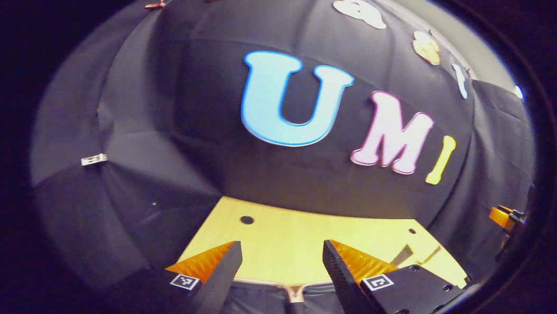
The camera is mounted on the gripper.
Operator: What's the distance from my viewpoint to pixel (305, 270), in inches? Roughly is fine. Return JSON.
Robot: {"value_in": 15}
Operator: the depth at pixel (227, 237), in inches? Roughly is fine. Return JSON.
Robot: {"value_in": 19}
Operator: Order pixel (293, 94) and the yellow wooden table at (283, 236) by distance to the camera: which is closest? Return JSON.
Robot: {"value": "pixel (293, 94)"}
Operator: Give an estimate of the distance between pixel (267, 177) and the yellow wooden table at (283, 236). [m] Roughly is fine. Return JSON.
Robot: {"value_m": 0.25}
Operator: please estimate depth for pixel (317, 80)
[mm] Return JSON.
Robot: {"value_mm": 421}
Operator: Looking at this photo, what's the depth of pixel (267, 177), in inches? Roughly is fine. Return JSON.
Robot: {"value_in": 23}
